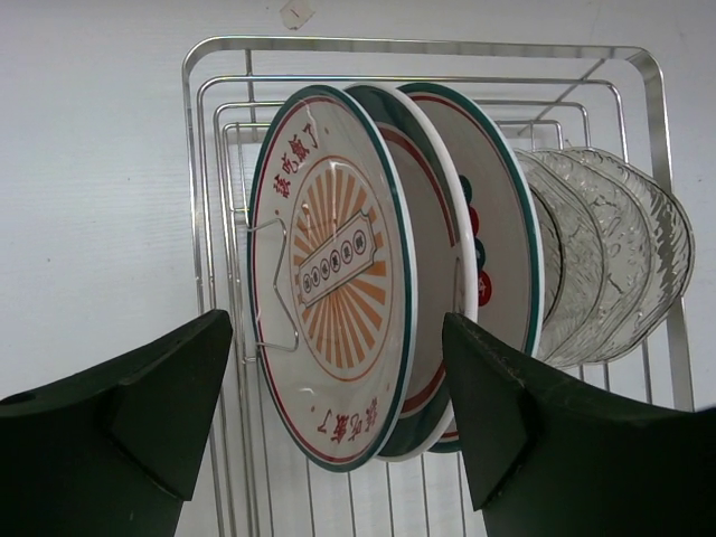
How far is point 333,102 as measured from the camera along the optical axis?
0.660 ft

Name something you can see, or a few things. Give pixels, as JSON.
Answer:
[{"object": "glass plates", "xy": [609, 252]}]

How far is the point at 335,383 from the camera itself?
238 millimetres

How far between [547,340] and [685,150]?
31.4 centimetres

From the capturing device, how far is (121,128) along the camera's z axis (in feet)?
1.078

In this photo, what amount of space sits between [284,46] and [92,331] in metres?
0.241

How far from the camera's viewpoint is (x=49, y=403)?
0.234 feet

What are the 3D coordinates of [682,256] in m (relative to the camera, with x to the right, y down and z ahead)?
(0.193, -0.009, 0.251)

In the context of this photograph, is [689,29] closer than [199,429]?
No

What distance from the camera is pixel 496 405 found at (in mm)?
92

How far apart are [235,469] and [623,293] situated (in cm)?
29.5

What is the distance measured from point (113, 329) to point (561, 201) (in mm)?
316

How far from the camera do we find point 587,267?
243mm

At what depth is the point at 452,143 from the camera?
21.0 centimetres

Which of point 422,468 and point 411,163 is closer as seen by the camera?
point 411,163

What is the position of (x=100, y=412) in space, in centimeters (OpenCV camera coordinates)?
(-4.3, 2.4, 7.5)

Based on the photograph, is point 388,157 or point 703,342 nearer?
point 388,157

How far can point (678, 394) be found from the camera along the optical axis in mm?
295
